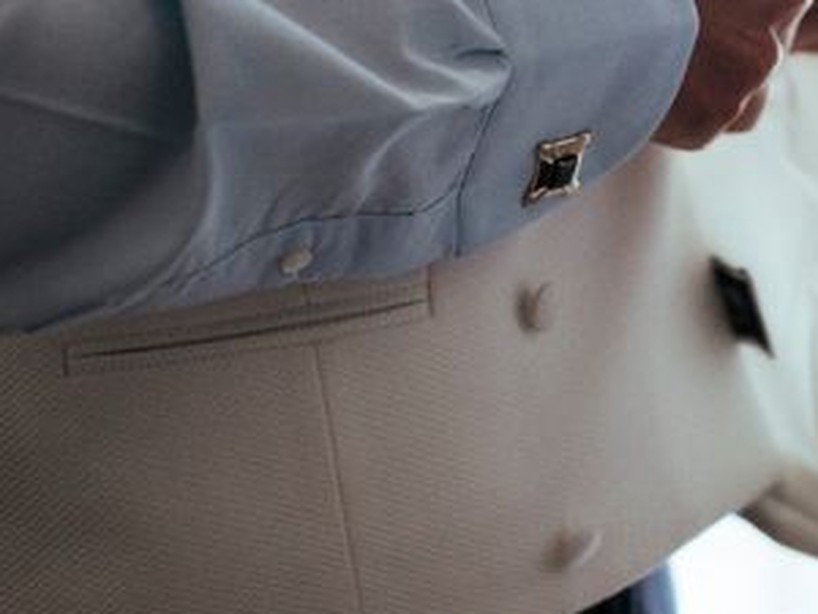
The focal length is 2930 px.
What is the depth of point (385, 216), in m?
0.906
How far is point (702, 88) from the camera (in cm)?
97.8
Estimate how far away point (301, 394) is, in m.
0.949
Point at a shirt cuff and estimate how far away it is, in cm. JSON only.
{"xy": [568, 42], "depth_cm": 91.0}
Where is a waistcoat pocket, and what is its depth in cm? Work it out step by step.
Location: (252, 323)
Edges: (64, 356), (429, 293)
Apparent span = sqrt((429 - 64)**2 + (356 - 293)**2) = 370 px
Real span ~ 12.0 cm
Distance from the camera = focal length * real span / apparent span = 2930 * 12.0 / 370 = 95.0 cm
